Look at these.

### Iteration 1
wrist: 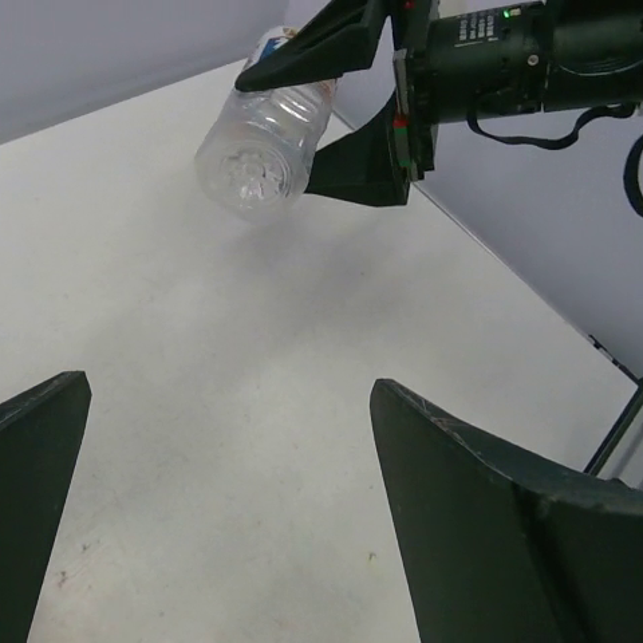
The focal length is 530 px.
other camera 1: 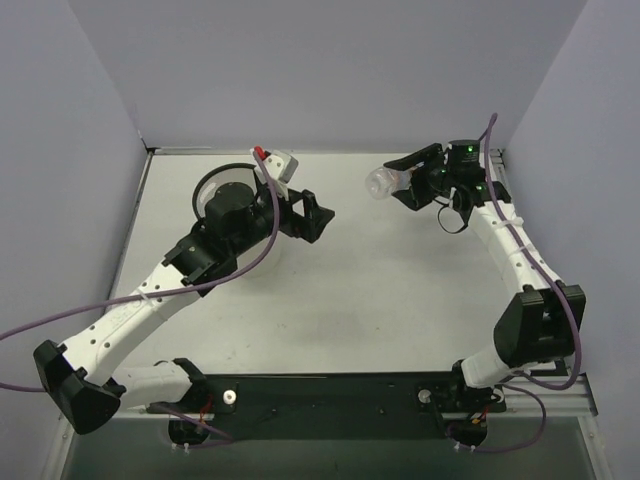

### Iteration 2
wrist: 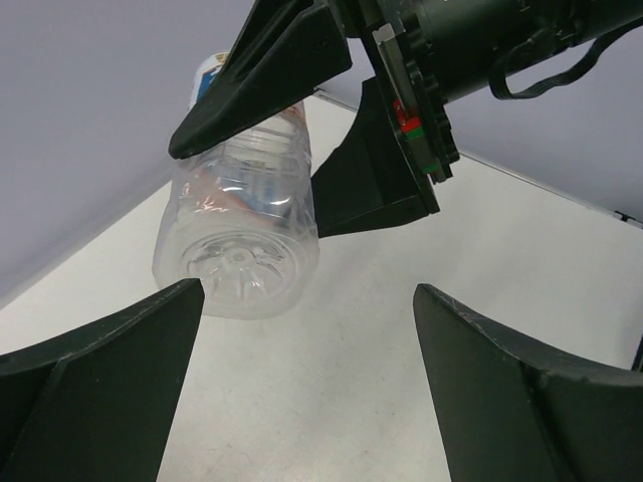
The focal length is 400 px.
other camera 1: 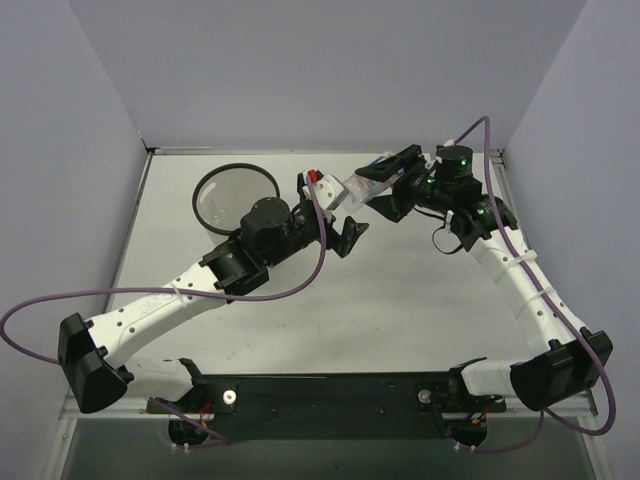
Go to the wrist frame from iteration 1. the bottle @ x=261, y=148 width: 5.6 cm
